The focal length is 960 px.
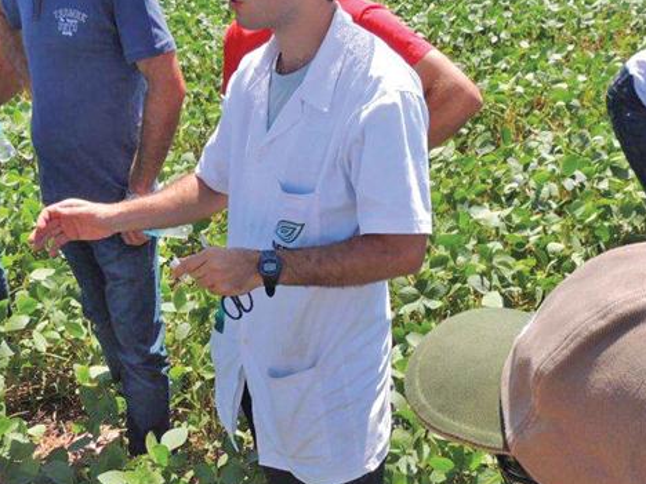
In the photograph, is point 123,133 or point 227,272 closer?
point 227,272

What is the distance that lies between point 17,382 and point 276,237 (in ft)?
7.02

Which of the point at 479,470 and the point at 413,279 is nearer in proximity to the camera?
the point at 479,470

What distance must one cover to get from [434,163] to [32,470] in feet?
10.1

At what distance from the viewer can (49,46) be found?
3.07 metres

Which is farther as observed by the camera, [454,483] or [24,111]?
[24,111]

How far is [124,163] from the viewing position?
3.20 meters

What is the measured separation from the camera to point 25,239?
15.8 ft

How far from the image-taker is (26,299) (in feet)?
12.3

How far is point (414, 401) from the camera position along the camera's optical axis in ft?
4.57

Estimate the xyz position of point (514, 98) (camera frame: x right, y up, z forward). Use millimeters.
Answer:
(1249, 937, 6368)

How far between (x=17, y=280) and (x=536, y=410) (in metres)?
4.03

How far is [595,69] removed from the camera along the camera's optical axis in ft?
22.0

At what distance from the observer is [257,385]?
222 cm

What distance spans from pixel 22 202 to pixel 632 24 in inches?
221

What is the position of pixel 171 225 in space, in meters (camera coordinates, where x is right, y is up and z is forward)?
(-0.40, 0.04, 2.56)

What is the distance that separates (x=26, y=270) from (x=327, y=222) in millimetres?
2814

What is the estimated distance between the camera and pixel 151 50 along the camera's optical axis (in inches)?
119

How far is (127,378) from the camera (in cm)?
321

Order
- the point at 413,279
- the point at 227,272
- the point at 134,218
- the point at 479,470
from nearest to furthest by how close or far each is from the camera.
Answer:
the point at 227,272 → the point at 134,218 → the point at 479,470 → the point at 413,279

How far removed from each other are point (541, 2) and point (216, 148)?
7437mm

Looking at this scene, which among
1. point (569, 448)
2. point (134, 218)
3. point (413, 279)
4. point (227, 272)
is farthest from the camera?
point (413, 279)

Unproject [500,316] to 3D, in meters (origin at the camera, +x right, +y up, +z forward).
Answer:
(0.28, -0.12, 1.51)
